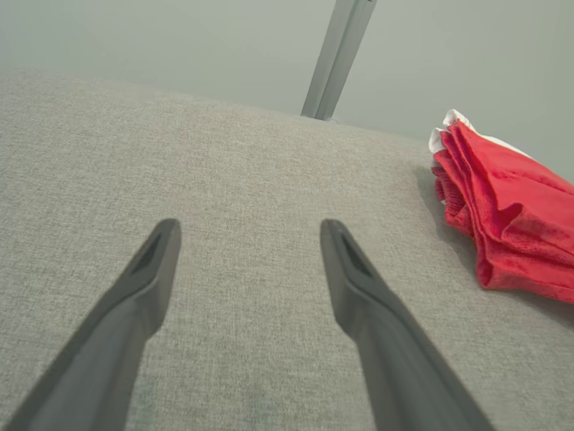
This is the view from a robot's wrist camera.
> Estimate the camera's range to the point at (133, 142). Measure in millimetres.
261 mm
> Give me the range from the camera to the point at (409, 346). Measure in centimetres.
7 cm
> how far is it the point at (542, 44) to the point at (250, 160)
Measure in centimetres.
72 cm
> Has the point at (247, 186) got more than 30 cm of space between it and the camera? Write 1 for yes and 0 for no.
0
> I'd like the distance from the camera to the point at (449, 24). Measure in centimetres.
66 cm
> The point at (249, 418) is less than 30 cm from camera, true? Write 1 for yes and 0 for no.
1
